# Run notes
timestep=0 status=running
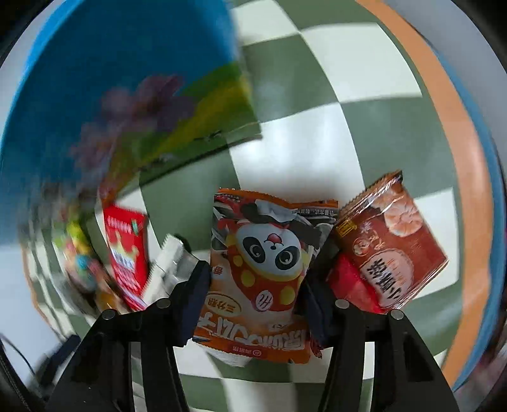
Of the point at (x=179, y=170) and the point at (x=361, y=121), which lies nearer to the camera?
point at (x=361, y=121)
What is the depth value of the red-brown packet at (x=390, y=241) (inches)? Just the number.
4.2
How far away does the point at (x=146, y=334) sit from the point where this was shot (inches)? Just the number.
2.2
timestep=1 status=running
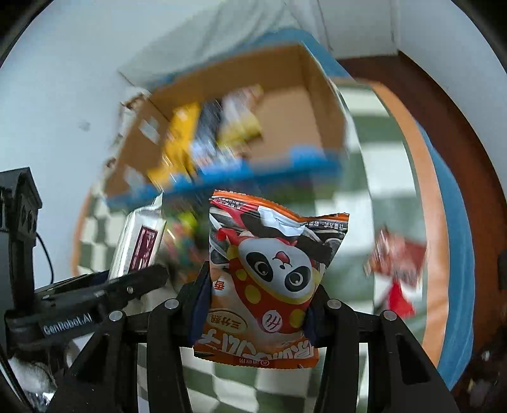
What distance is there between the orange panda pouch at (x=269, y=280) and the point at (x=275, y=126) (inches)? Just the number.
11.0
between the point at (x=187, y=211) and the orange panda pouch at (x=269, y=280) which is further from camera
point at (x=187, y=211)
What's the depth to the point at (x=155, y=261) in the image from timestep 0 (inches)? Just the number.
5.9
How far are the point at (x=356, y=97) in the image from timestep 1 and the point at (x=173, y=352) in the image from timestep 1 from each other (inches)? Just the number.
16.1
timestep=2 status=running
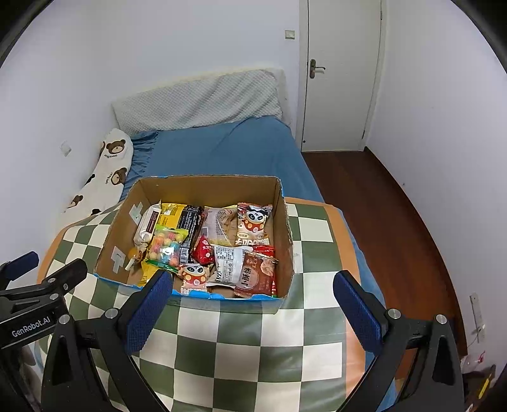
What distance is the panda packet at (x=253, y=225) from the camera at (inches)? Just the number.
16.7
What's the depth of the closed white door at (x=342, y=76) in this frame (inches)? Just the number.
50.6
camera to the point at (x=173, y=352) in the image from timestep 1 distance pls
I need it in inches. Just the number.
2.0
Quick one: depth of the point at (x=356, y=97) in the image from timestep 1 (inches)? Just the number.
11.0
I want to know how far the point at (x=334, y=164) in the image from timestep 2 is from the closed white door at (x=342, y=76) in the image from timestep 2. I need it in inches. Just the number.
34.1
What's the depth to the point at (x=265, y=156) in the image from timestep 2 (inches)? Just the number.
45.7
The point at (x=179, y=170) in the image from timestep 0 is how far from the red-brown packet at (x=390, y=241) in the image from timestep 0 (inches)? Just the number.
6.5
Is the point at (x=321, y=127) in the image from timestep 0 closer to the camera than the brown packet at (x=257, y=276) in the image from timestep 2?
Yes.
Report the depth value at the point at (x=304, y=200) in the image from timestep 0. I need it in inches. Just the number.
5.2
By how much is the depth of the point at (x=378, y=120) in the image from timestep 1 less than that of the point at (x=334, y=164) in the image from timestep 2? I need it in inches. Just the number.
59.2
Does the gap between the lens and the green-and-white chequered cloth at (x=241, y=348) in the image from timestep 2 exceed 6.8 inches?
Yes.
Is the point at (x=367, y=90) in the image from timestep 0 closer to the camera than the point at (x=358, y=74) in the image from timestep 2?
Yes.
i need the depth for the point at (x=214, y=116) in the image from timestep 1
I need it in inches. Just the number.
12.3
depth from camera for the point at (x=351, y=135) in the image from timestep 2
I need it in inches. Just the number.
70.1
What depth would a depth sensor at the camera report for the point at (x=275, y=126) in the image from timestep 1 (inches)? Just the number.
11.9
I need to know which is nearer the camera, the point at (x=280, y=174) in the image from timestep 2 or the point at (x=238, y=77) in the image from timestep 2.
point at (x=280, y=174) in the image from timestep 2
